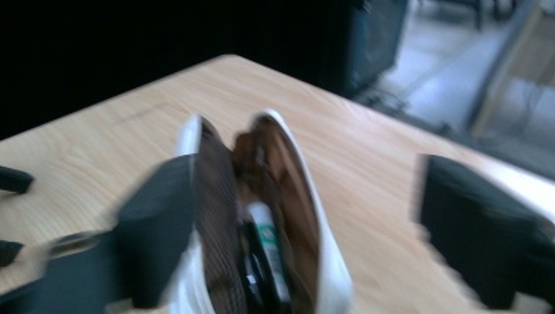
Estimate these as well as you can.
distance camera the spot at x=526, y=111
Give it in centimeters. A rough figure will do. 171 cm.
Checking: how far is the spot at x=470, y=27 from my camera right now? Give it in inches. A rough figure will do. 108 in.
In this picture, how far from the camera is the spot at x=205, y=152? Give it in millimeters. 261 mm.
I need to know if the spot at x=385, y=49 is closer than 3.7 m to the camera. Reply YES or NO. YES.
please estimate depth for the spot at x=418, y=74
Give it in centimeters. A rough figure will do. 204 cm.
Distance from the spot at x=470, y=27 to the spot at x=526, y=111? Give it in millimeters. 1400 mm.
